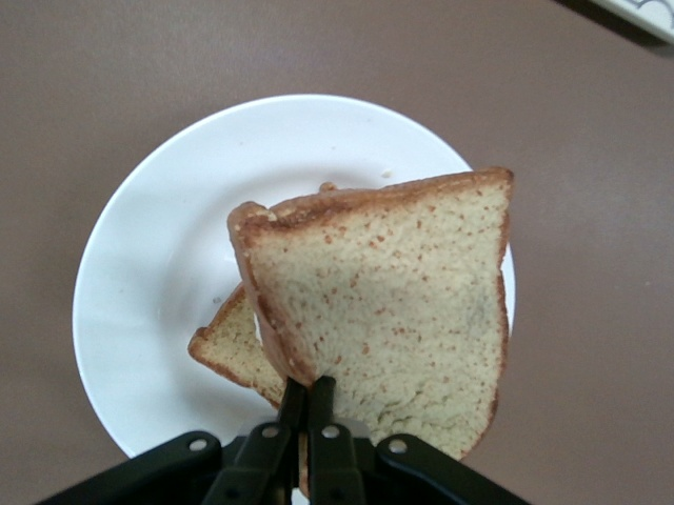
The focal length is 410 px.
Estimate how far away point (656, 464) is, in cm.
32.9
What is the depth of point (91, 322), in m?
0.187
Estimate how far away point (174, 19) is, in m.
0.200
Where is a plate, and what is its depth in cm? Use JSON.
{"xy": [158, 273], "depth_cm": 20.0}
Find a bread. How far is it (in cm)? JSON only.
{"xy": [373, 286], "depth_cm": 15.2}
